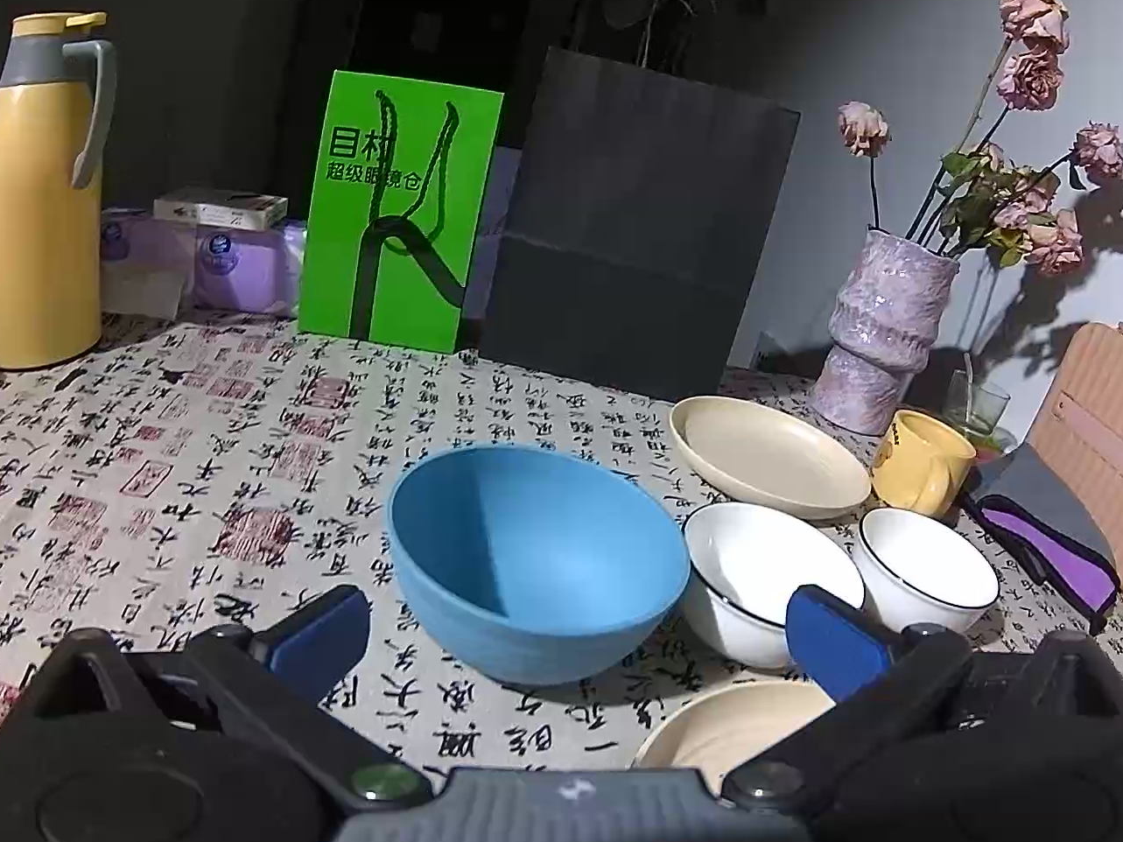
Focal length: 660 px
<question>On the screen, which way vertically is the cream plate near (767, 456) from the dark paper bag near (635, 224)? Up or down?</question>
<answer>Down</answer>
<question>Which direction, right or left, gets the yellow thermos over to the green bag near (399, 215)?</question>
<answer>Right</answer>
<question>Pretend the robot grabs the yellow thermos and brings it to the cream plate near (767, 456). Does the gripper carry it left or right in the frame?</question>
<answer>Right</answer>
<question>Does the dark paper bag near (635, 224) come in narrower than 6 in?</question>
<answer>No</answer>
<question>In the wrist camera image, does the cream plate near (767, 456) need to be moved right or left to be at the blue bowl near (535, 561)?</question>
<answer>Left</answer>
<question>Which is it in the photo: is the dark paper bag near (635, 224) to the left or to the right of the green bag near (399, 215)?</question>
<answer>Right</answer>
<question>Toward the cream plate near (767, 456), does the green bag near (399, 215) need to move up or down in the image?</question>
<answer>Down</answer>
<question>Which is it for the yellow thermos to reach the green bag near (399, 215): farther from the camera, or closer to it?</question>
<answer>Farther</answer>
